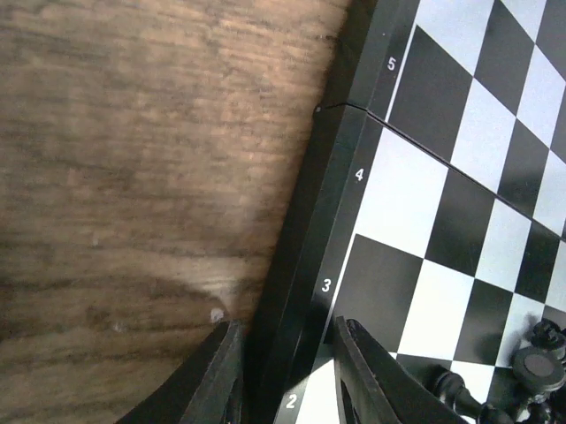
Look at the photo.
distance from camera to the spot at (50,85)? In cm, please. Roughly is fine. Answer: 7 cm
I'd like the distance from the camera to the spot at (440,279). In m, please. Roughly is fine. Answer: 0.13 m
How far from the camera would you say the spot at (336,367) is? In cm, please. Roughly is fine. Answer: 9 cm
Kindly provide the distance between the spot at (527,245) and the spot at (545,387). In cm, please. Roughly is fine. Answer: 7 cm
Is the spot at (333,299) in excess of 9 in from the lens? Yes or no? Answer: No
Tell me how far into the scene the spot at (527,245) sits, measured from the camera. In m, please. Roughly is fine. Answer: 0.17 m
